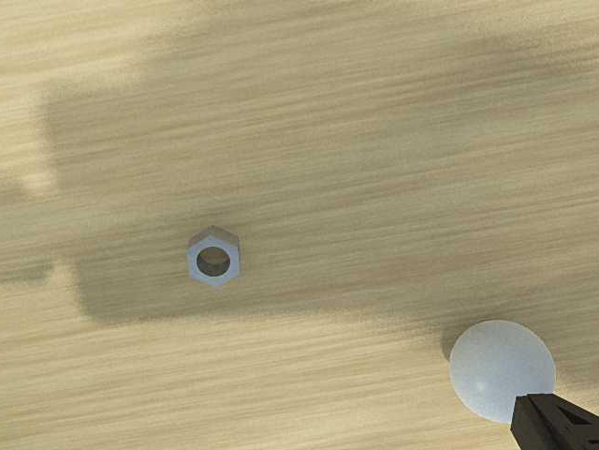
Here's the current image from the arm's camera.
Along the gripper's pointing direction, the bulb at pixel (500, 367) lies ahead of the fingertips by 0.033 m.
The side offset from the fingertips to the nut at pixel (210, 269) works out to 0.009 m to the left.
Right now, the spot at (122, 130) is 0.072 m from the gripper tips.
For the fingertips to be even with the nut at pixel (210, 269), the arm must advance 0.051 m.
The side offset from the fingertips to the bulb at pixel (500, 367) works out to 0.063 m to the right.
